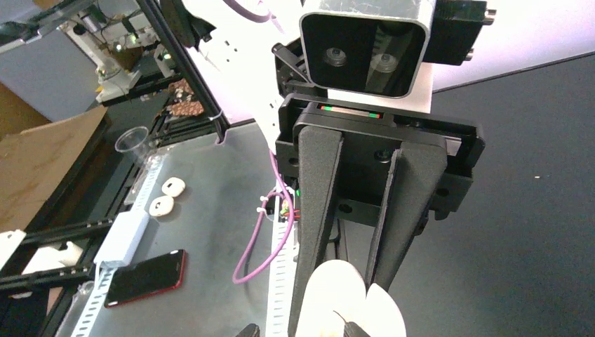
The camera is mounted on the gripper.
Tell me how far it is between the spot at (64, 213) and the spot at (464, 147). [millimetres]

2634 mm

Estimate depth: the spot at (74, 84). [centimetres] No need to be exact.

309 cm

